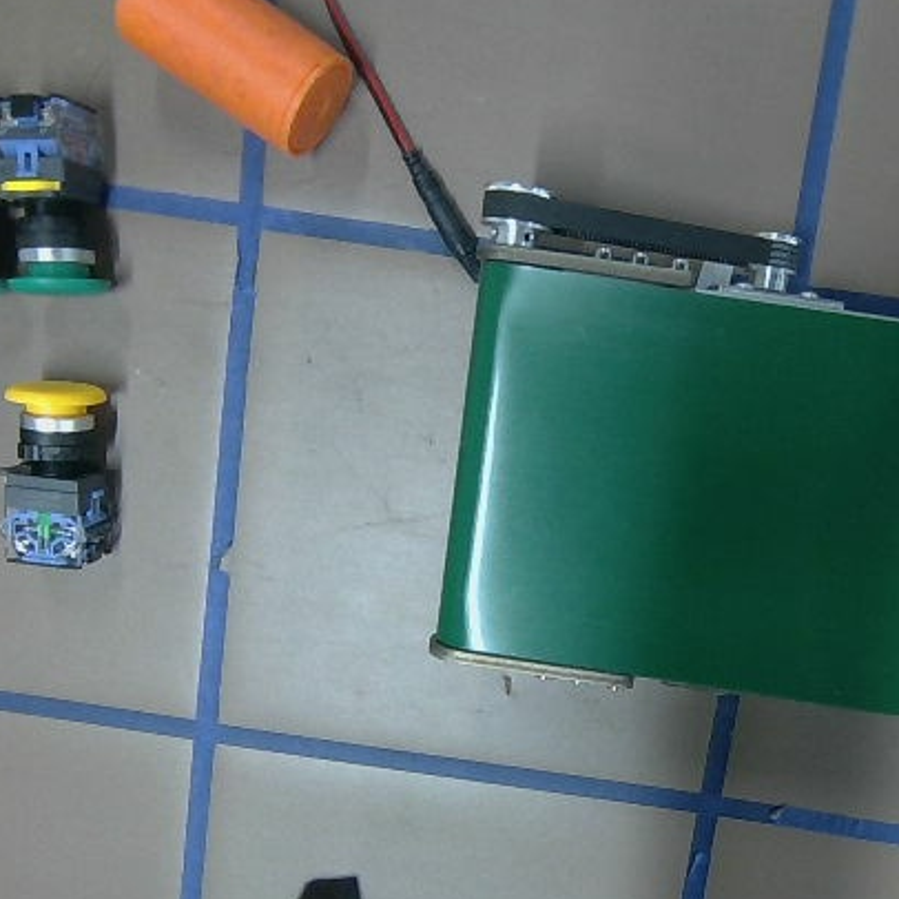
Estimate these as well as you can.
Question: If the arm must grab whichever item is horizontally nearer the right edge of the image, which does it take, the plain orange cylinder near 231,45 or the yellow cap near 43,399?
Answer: the plain orange cylinder

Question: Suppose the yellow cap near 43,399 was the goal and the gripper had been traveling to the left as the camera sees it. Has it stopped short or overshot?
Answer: stopped short

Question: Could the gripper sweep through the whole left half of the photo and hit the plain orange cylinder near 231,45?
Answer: yes

